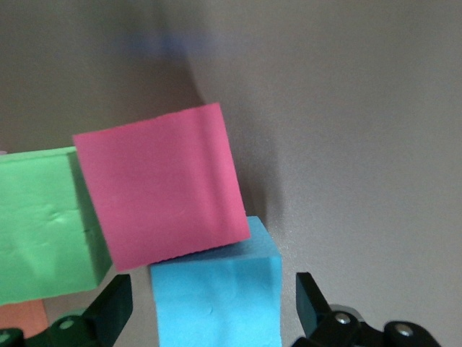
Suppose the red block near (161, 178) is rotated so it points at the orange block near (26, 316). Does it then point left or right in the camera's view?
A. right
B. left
B
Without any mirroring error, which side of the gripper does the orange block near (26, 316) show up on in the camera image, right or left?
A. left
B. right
A
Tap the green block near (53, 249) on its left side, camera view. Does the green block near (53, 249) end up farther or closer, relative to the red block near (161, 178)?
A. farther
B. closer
B
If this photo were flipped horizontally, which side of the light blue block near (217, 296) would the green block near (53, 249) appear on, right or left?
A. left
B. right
B
